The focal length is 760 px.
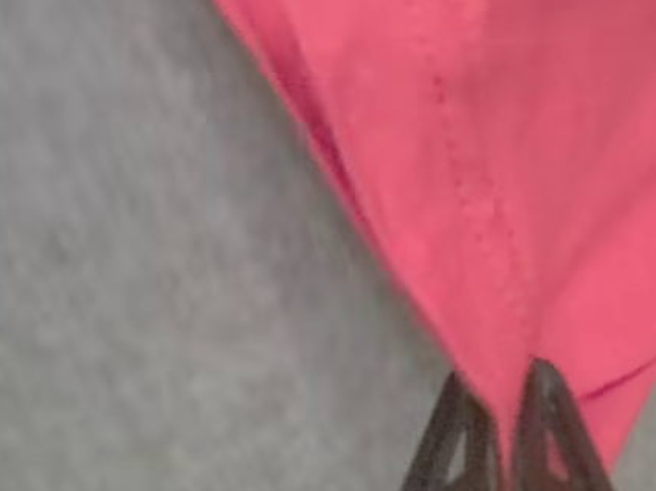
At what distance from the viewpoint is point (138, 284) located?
0.11 metres

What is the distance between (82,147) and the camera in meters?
0.10

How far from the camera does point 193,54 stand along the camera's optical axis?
0.11m

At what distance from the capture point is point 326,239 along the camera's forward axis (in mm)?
114

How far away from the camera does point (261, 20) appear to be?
108mm

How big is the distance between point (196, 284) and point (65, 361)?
0.02 m

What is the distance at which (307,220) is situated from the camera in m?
0.11

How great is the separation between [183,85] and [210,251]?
22 millimetres

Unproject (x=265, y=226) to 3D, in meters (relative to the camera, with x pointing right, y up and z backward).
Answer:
(-0.008, 0.002, -0.111)

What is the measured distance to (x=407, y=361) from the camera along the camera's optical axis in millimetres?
119

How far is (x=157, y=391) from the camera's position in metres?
0.11

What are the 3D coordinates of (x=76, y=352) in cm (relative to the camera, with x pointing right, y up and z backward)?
(-3.1, -1.4, -10.4)

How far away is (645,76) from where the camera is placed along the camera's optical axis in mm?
125

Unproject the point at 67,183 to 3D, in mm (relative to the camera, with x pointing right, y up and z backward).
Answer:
(-31, 7, -103)
